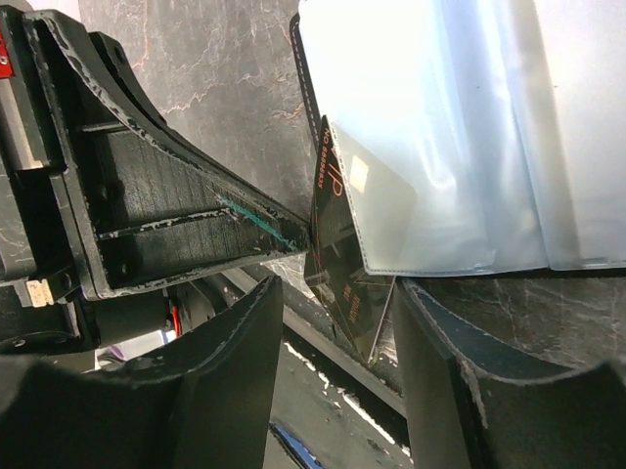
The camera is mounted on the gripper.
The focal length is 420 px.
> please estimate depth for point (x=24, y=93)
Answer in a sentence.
It's roughly 14.0 centimetres from the lens.
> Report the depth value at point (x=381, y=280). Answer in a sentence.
It's roughly 14.8 centimetres from the lens.
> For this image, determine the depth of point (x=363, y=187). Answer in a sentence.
It's roughly 14.1 centimetres from the lens.
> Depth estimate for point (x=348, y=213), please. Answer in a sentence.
That's 15.2 centimetres.
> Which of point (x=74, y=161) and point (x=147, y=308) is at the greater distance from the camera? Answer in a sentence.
The farther one is point (x=147, y=308).
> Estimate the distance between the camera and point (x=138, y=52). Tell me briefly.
Maybe 33.2 centimetres.
